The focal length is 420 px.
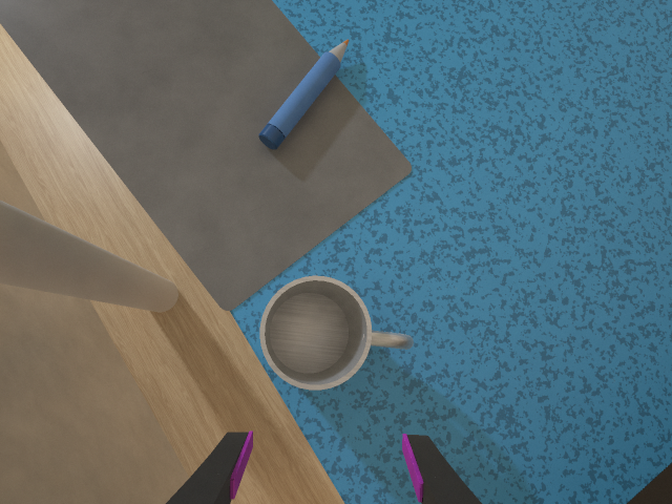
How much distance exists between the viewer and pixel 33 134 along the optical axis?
45.85 inches

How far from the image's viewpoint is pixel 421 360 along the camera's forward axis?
13.51 inches

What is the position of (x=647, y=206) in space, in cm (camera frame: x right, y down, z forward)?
(29.5, -4.3, 39.7)

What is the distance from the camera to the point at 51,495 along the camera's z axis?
57.8 centimetres

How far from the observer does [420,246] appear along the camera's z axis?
362mm

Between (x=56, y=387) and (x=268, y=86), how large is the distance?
2.229 ft

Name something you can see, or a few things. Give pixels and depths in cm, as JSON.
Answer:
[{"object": "marker", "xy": [302, 98], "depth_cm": 35.5}, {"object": "mug", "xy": [320, 333], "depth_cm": 33.4}]

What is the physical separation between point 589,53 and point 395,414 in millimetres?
402

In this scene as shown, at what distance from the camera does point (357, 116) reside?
1.240 ft

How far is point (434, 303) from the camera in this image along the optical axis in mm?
354

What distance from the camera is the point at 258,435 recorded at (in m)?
1.083

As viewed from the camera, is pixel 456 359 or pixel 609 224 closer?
pixel 456 359

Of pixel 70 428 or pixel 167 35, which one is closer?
pixel 167 35

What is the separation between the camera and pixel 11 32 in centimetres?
35.5

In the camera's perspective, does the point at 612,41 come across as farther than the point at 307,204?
Yes

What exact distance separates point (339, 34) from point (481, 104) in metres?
0.150

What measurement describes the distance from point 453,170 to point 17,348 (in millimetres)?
745

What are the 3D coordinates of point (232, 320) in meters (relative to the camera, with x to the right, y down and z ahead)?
(-0.280, 0.186, 1.130)
